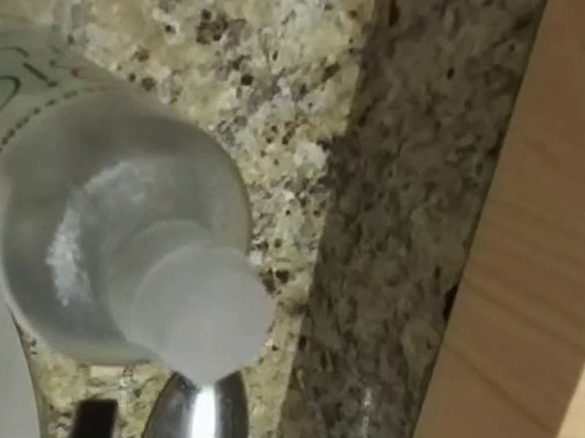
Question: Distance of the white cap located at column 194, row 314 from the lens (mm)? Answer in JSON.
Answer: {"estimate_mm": 154}

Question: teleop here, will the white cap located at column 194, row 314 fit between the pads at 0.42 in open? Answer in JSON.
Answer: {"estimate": false}

